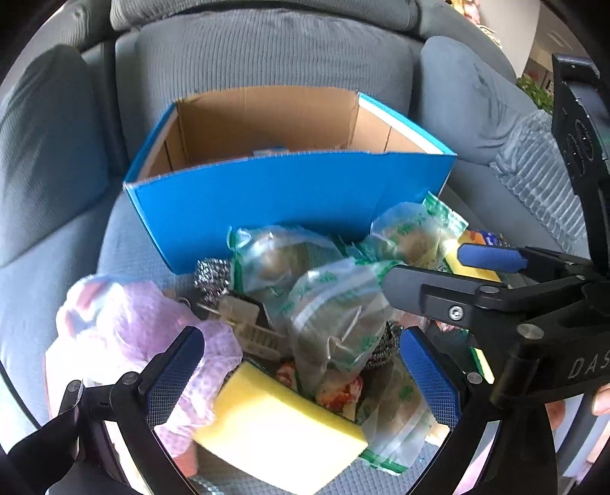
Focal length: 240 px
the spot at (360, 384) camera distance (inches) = 5.9
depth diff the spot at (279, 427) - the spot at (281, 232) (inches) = -3.2
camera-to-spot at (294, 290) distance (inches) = 6.3
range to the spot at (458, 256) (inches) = 6.1
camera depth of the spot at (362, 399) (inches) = 5.8
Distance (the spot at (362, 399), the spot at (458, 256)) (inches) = 5.1
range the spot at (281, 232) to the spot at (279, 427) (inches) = 5.4
